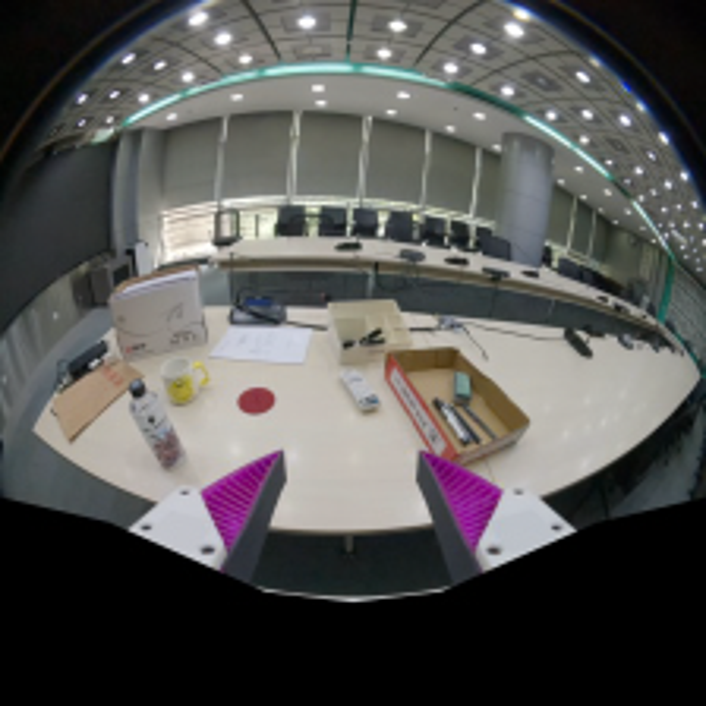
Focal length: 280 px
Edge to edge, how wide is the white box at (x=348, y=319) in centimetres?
21.4 centimeters.
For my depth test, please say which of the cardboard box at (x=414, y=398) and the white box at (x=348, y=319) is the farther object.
The white box.
